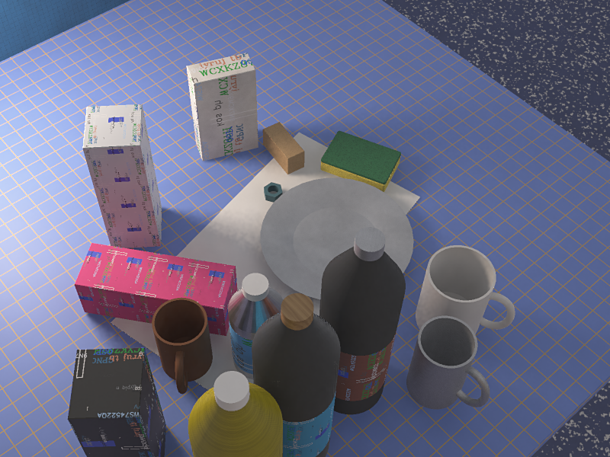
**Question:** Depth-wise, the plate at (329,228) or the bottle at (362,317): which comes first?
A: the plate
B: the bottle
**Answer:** B

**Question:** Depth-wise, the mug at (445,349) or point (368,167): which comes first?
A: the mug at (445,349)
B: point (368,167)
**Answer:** A

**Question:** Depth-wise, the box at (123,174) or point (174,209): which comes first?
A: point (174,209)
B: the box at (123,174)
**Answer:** B

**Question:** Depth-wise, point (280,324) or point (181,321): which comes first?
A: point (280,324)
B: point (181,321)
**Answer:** A

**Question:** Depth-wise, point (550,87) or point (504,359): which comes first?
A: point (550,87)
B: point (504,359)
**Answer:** B

